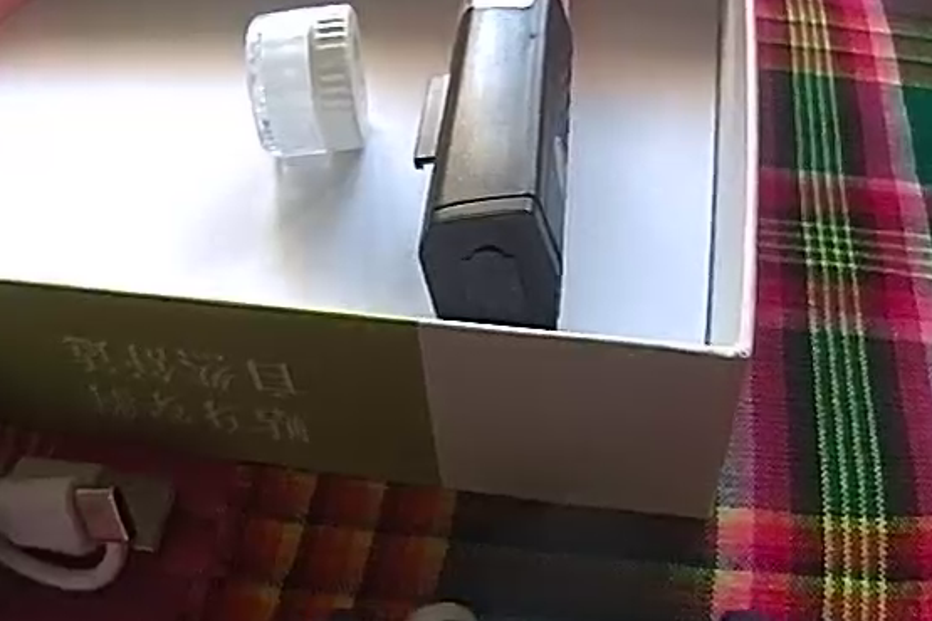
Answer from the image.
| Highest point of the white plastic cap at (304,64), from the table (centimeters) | 2.9 |
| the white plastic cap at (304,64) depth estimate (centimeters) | 16.9 |
